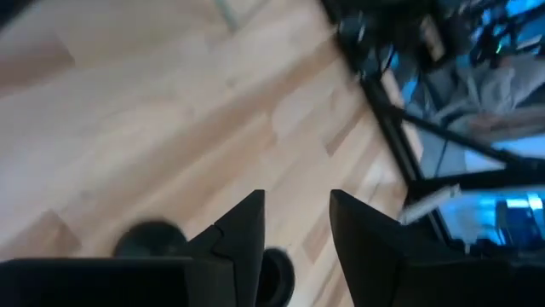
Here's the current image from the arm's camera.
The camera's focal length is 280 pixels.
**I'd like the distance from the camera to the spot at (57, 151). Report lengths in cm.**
23.8 cm.

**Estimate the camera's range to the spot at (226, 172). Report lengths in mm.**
335 mm.

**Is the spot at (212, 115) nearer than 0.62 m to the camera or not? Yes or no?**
Yes.

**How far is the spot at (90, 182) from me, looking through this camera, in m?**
0.249 m.

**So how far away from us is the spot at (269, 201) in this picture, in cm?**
37.2 cm.

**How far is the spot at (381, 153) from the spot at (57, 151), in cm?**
56.6 cm.

